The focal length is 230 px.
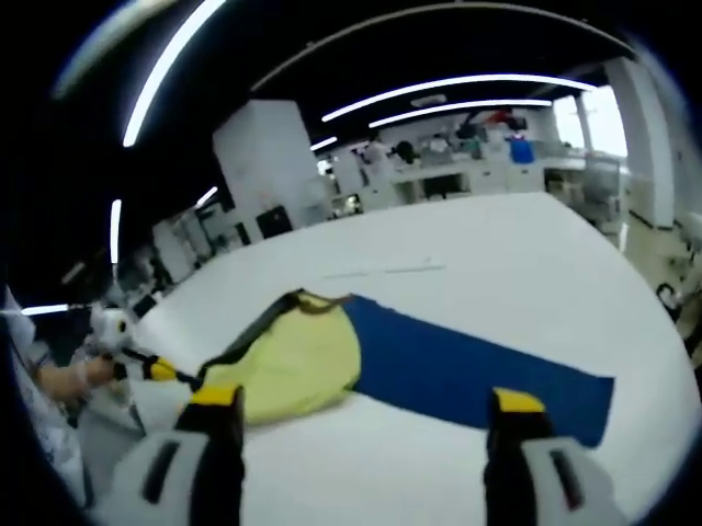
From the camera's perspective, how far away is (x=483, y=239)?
50.5cm

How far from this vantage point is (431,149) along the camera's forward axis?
500.4cm

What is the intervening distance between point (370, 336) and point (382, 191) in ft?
7.261

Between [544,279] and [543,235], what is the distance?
0.693 ft

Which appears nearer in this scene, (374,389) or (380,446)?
(380,446)

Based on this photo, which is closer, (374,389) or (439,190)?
(374,389)

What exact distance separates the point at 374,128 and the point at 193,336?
261.43 inches

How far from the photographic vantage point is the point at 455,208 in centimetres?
78.4

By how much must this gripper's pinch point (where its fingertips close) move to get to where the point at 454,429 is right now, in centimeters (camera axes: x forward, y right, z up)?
(5.4, 8.0, -8.7)

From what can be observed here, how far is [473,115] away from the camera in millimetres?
4543

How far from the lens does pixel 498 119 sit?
430.9 cm

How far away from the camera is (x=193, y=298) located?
2.959 ft

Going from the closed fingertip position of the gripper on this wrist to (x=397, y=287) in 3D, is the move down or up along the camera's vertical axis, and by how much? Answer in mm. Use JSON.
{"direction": "up", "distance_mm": 50}

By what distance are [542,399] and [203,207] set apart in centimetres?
721.3

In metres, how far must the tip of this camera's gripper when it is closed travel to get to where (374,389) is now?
0.144

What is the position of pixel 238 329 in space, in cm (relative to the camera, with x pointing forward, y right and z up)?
(49.5, -29.8, -10.8)

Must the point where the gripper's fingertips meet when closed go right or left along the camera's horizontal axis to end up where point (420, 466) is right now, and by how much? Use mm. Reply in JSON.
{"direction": "right", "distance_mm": 43}

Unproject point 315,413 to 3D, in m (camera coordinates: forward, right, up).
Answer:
(0.248, -0.057, -0.158)

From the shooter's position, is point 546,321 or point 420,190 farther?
point 420,190

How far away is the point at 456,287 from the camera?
1.250 feet

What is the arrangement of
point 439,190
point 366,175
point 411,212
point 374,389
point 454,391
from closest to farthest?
point 454,391, point 374,389, point 411,212, point 366,175, point 439,190

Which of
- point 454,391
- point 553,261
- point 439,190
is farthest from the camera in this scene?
point 439,190

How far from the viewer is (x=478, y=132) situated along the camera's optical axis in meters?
4.563

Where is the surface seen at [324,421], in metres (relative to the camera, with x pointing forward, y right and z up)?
(0.235, -0.044, -0.161)

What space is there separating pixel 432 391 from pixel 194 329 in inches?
28.02

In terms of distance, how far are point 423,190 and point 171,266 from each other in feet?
19.958

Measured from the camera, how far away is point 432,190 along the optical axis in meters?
2.993
